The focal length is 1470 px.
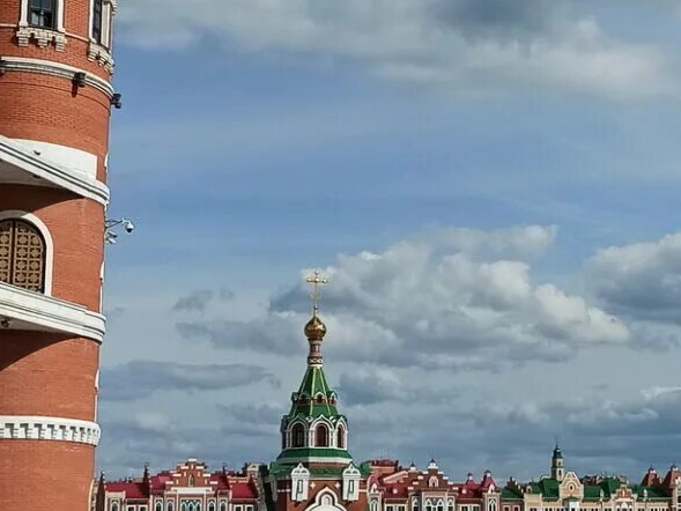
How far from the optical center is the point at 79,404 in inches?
1364

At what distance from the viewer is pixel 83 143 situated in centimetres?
3545

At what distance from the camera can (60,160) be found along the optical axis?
114ft

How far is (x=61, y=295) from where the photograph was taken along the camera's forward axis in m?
34.4

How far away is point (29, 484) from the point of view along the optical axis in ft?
110

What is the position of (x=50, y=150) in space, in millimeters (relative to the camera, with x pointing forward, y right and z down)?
(34812, -6760, -2476)

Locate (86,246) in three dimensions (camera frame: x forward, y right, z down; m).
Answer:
(35.06, -5.95, -0.23)

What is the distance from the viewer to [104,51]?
3657cm

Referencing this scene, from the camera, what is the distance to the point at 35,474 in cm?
3363

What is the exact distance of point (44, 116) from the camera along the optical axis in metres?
35.0

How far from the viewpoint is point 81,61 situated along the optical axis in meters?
35.6
